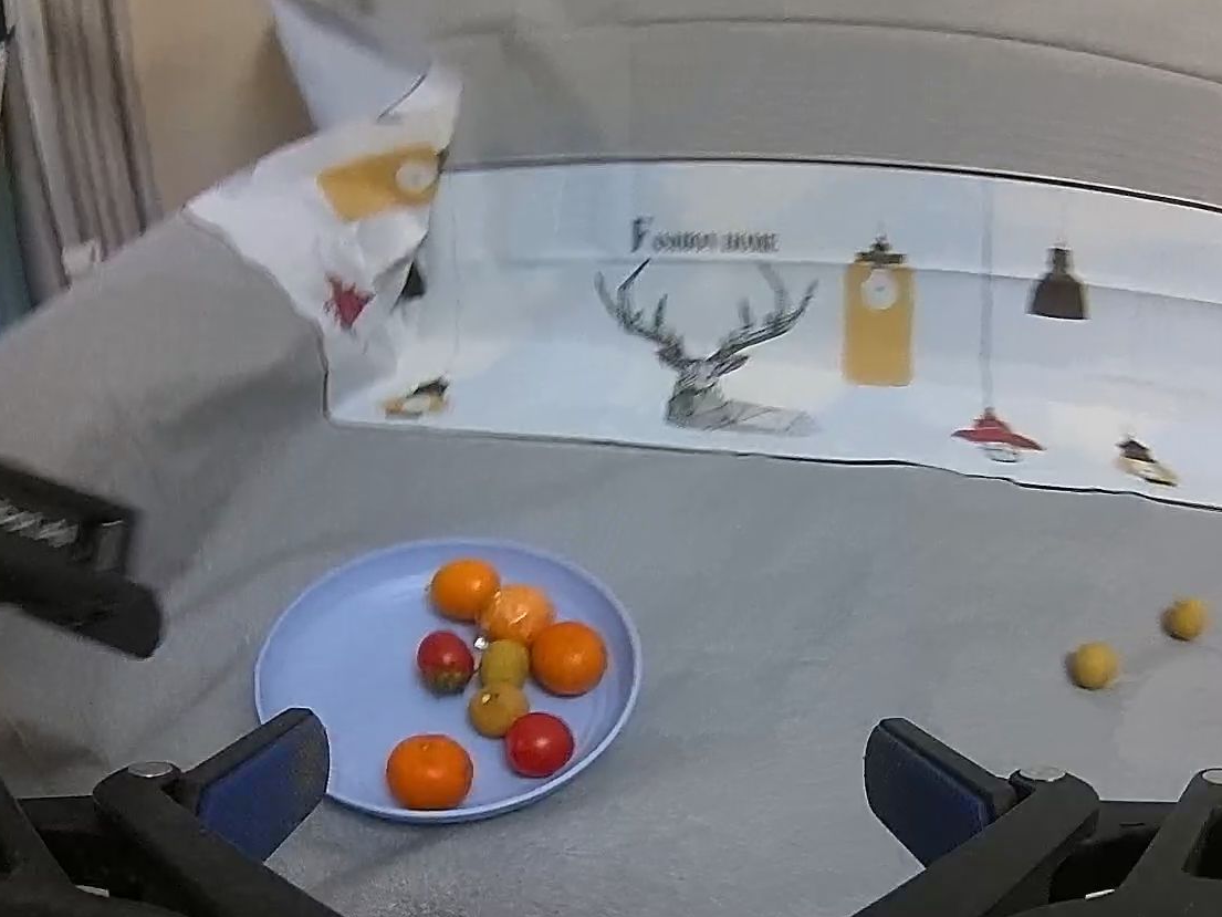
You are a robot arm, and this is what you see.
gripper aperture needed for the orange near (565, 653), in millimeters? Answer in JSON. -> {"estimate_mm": 38}
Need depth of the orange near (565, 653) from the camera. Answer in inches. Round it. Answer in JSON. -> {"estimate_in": 16}
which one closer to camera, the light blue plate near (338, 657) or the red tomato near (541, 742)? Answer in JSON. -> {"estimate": "red tomato"}
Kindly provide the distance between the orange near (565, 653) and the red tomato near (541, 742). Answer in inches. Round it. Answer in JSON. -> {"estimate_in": 2}
